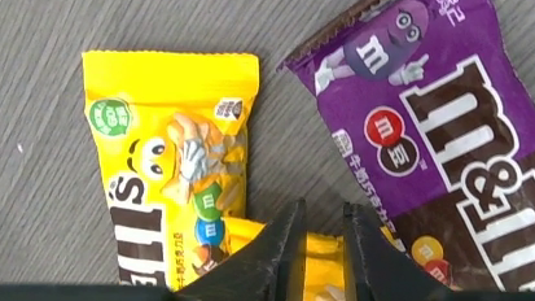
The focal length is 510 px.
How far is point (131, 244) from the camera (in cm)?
17.4
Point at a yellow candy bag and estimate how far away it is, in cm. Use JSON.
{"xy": [166, 112], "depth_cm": 16.8}
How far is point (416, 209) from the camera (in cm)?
14.2
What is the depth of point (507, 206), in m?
0.132
